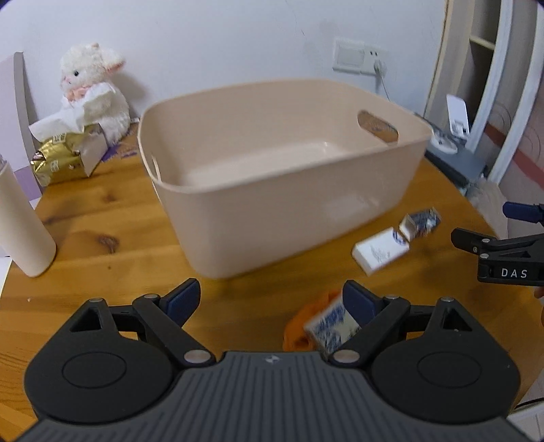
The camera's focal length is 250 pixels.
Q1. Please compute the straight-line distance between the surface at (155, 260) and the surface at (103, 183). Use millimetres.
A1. About 190 mm.

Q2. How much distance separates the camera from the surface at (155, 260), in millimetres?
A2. About 231 mm.

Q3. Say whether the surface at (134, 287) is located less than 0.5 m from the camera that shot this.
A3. Yep.

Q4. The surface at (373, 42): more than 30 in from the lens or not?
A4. Nope.

